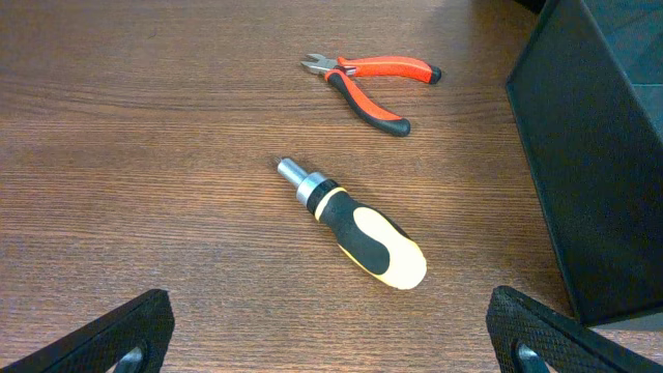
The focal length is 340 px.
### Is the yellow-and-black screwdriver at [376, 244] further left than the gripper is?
no

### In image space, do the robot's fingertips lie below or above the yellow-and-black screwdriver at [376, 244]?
below

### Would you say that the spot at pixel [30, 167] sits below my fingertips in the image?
no

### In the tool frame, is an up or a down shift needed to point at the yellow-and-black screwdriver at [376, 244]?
down

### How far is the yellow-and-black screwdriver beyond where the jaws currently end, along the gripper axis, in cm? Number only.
7.2

